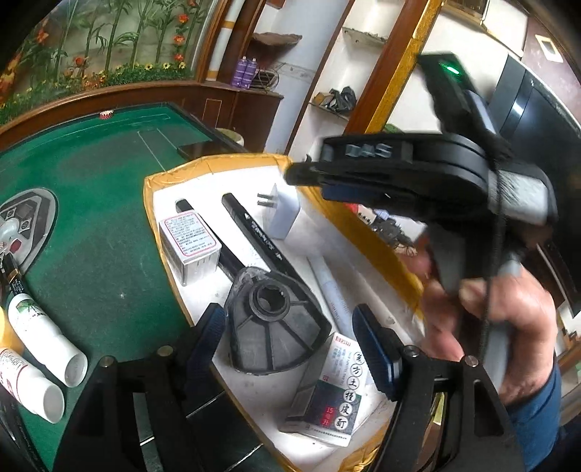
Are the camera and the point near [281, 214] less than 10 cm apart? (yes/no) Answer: no
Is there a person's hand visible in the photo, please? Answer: Yes, a hand is visible on the right side.
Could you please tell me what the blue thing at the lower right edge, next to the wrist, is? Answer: A blue sleeve
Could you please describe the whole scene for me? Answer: A white container with a yellow-brown rim sits on a green surface and holds small boxes, dark pen-like items and a dark rounded object. A hand holds a black device on the right, and two dark gripper fingers reach in from the bottom. More white cylindrical items lie on the left, with a wooden-trimmed wall and plants behind.
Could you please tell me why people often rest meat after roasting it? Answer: Resting lets the juices settle so that less is lost when the meat is cut.
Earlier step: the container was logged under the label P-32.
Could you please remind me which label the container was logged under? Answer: The container was logged under the label P-32.
